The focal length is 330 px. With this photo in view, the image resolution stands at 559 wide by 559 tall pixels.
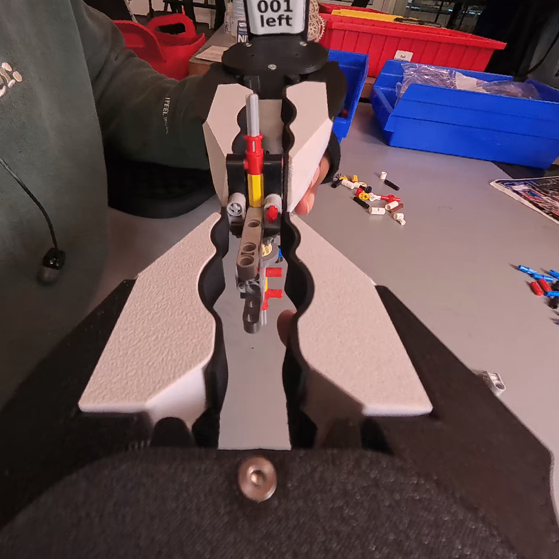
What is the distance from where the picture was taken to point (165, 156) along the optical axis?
349mm

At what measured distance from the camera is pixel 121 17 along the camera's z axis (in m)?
1.025

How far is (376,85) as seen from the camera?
65.4 centimetres

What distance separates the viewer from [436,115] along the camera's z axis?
508 millimetres

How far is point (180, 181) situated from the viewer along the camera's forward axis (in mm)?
348

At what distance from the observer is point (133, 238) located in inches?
11.79

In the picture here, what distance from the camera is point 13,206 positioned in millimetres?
180

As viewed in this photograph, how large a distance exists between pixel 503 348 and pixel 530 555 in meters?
0.257

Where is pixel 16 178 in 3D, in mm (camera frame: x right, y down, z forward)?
(-155, -61, 180)

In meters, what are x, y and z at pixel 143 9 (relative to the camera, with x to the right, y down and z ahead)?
(-1.851, -3.712, 4.025)

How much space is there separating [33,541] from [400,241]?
0.358 m

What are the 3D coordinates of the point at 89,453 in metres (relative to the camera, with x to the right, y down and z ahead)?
(-0.032, 0.029, 0.058)

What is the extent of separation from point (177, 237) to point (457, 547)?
0.974ft

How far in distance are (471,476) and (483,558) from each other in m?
0.013

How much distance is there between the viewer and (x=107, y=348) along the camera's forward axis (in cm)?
7.4

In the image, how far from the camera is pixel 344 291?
9.3 cm

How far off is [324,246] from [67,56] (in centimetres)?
25.9
